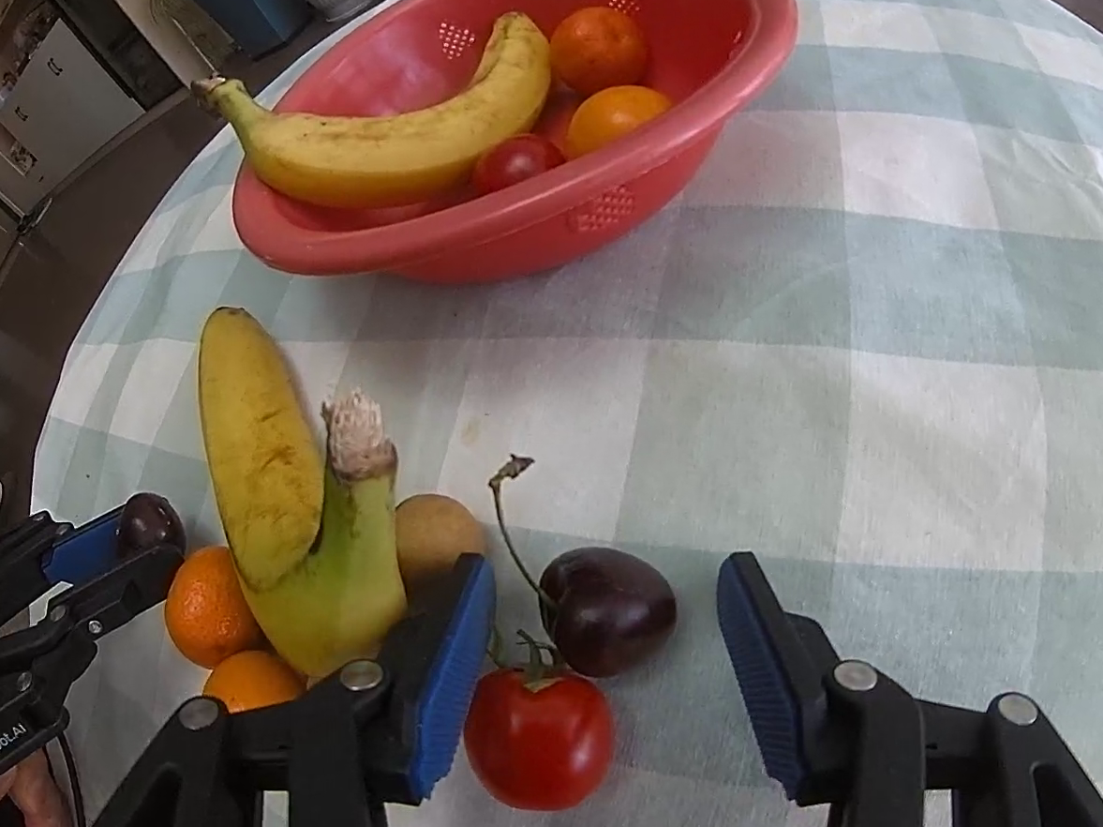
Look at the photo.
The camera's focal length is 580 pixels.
Input: Reading the photo left to right like a line of English text, do you come to the red bowl at (717, 13) before or after the photo's centre?
Output: after
Input: From the camera's view, does putting your hand on the left side of the banana at (409, 157) and pushing move the banana at (409, 157) toward the dark round fruit at (612, 610)?
Output: yes
Input: Suppose a light puff of air blows the banana at (409, 157) slightly toward the camera's right. Do the banana at (409, 157) and the dark round fruit at (612, 610) end up closer together or further apart?
Output: closer together
Input: Would nudging the camera leftward bring the red bowl at (717, 13) closer to the middle of the view?
Output: no
